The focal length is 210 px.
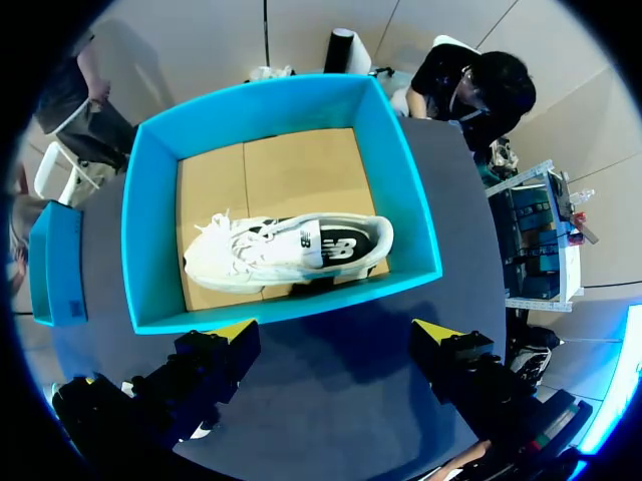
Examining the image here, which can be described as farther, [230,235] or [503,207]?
[503,207]

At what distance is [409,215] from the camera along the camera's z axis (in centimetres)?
25.3

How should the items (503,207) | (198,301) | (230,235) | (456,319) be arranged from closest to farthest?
(230,235) < (198,301) < (456,319) < (503,207)

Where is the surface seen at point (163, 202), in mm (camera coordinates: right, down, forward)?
(-283, -72, 257)

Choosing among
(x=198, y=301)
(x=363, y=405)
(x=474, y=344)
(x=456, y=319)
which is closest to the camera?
(x=474, y=344)

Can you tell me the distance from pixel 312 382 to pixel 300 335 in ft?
0.30

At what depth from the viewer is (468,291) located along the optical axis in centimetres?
37.5

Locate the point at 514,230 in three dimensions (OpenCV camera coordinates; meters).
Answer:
(1.106, -0.095, 0.956)

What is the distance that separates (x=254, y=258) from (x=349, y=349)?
21.8 centimetres

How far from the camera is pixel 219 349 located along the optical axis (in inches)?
2.61

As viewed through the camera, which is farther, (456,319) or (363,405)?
(456,319)

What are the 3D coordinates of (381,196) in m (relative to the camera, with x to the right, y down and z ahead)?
(0.073, -0.078, 0.320)

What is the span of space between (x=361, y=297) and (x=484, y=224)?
0.40m

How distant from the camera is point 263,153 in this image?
0.34m

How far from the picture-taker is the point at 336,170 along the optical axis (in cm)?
35.4

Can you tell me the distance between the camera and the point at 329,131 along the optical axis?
360 mm

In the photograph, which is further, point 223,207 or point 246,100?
point 223,207

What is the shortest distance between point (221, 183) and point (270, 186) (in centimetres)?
9.1

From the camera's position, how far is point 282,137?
1.130 feet

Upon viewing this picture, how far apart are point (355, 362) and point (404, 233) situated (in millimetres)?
229

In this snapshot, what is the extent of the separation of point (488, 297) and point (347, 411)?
1.273ft

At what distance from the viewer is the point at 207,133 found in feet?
0.89

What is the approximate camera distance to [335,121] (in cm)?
34.2
